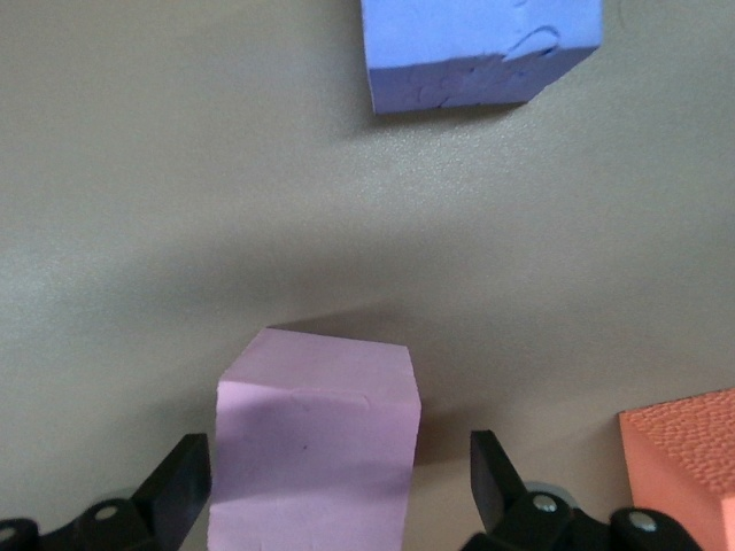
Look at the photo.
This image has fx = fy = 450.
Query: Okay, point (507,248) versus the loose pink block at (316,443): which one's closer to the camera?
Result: loose pink block at (316,443)
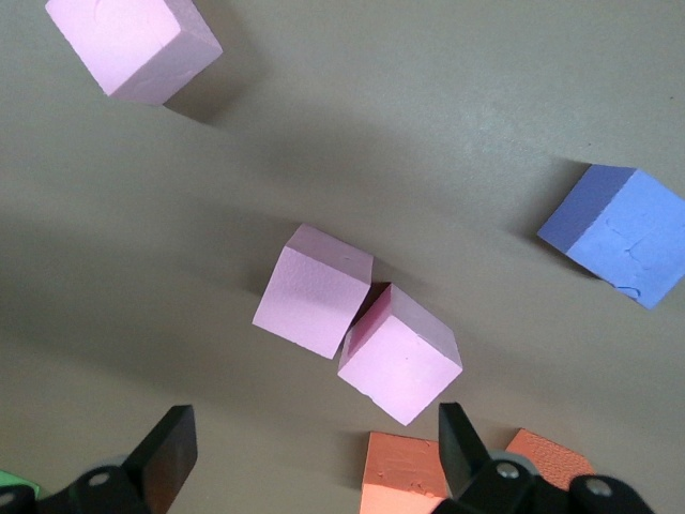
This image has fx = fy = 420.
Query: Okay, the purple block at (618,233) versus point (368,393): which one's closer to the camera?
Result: purple block at (618,233)
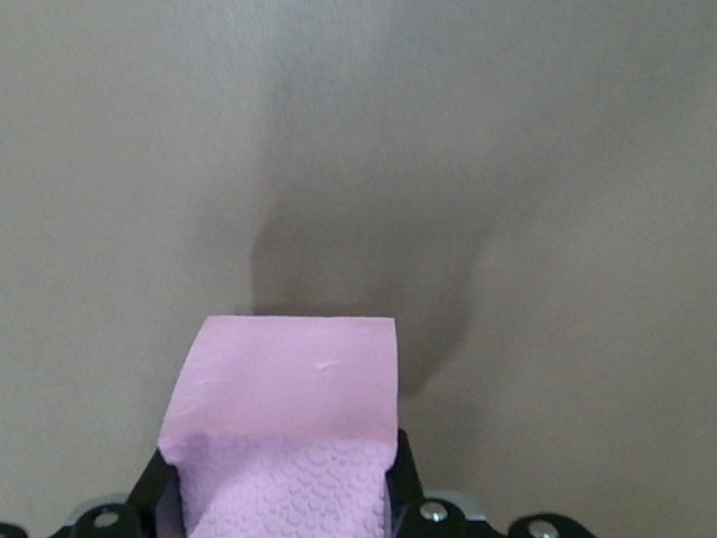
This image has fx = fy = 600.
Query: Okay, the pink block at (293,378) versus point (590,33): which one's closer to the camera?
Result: pink block at (293,378)
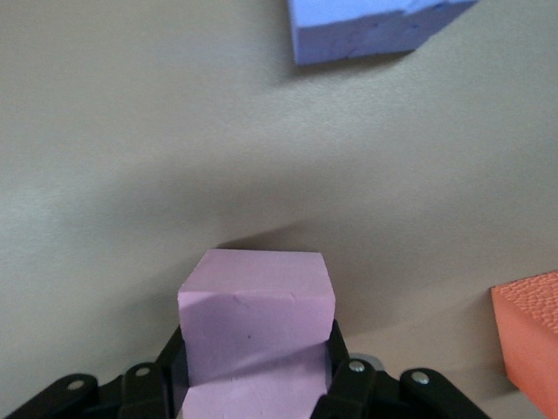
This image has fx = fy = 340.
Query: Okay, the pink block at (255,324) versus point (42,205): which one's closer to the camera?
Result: pink block at (255,324)
